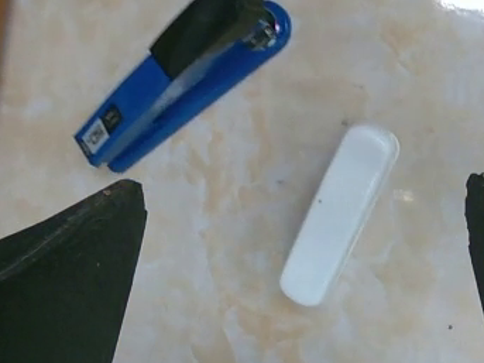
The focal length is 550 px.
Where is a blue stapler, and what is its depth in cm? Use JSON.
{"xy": [229, 30], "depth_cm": 29.6}
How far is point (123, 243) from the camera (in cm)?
13.3
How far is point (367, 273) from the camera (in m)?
0.326
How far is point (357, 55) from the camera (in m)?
0.342
